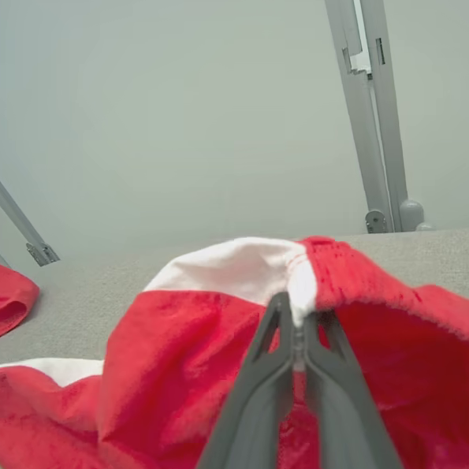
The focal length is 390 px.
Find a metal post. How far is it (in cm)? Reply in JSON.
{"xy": [365, 109], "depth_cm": 60.4}
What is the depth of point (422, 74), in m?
0.550
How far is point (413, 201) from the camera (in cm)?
67.9
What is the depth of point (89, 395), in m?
0.180
